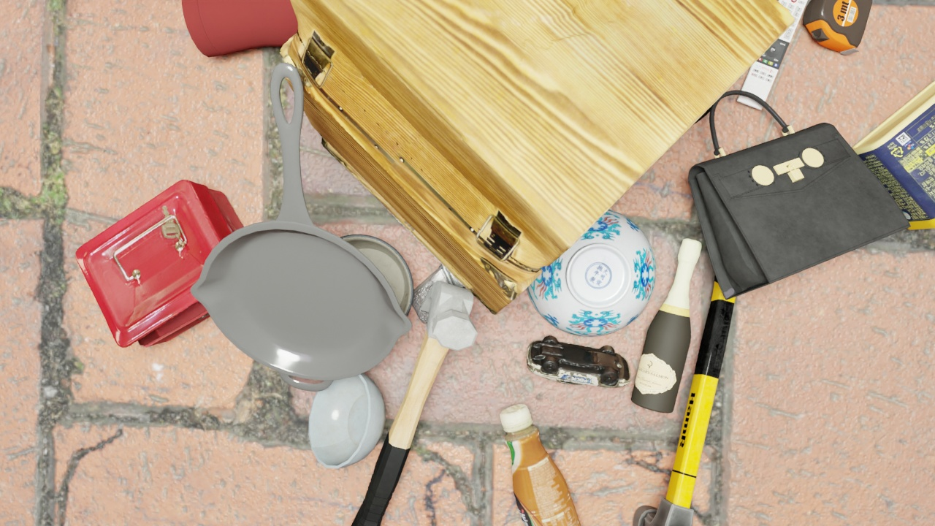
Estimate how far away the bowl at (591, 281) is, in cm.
70.2
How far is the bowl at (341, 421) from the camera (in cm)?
72.3
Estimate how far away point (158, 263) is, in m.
0.674
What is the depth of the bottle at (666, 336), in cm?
71.5
